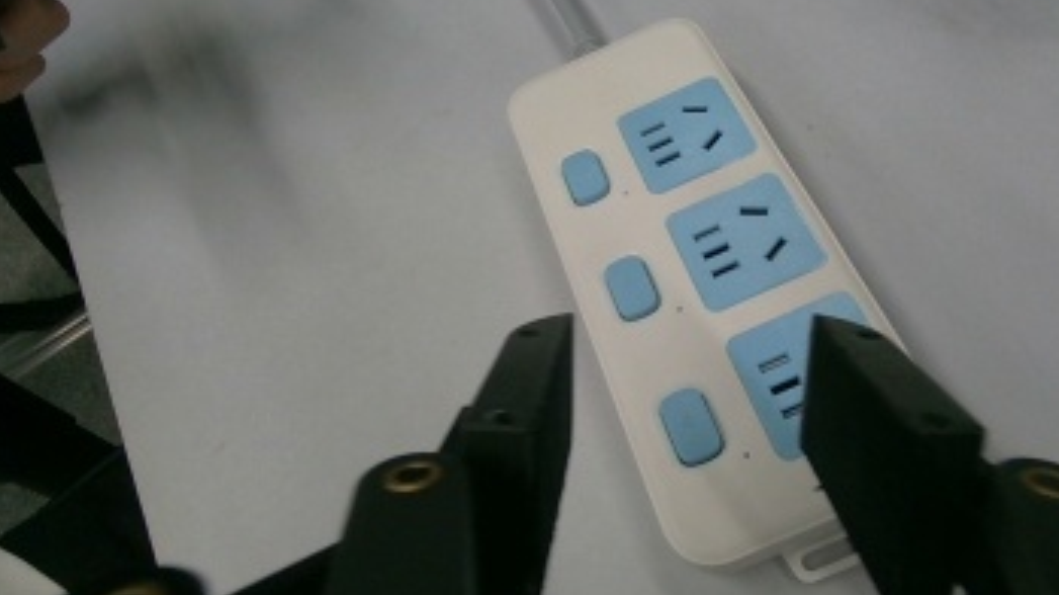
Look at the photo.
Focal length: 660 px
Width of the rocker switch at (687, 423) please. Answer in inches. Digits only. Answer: 0.5
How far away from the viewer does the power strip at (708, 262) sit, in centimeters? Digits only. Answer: 17.9
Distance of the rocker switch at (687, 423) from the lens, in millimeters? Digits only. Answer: 162
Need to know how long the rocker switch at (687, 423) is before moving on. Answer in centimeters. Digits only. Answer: 1.9
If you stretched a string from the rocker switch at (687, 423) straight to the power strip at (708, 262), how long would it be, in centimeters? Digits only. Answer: 4.5
